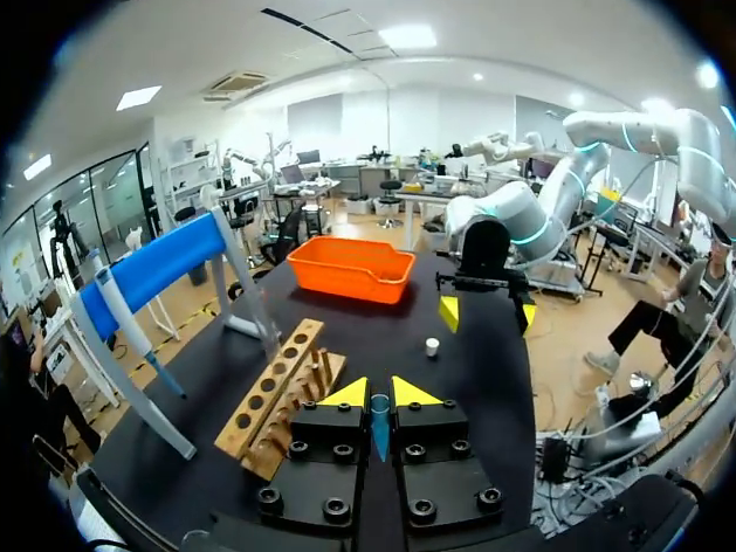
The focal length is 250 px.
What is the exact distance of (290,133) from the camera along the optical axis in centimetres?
530.5

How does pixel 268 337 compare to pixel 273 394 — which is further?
pixel 268 337

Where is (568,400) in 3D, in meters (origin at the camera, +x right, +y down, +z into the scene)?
(1.118, 0.688, 0.920)

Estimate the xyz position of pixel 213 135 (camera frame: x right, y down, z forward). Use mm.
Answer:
(-3141, -2882, 3709)

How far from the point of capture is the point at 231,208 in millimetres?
2780

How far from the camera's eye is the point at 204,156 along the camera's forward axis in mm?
3524

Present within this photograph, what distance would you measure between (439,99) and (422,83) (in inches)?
18.44

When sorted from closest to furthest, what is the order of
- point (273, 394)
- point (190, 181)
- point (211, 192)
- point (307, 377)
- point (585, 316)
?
point (273, 394) < point (307, 377) < point (585, 316) < point (211, 192) < point (190, 181)

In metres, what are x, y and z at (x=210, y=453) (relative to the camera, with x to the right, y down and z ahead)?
(-0.239, 0.257, 0.241)

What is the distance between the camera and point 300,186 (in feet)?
6.768

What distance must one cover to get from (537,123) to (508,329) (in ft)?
17.235

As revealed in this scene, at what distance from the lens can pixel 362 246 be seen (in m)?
0.654

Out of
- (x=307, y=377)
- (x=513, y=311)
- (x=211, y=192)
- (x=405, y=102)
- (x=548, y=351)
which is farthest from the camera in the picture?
(x=405, y=102)

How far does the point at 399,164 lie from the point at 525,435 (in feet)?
14.004

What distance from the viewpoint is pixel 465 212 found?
444mm

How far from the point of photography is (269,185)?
8.716 feet

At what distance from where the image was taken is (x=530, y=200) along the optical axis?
37.5 cm

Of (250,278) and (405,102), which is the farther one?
(405,102)

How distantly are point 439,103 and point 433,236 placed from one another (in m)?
3.405

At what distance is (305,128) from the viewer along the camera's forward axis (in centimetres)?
513.5

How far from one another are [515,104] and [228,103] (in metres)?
5.706

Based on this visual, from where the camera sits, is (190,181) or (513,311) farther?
(190,181)

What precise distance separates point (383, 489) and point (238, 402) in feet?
0.864
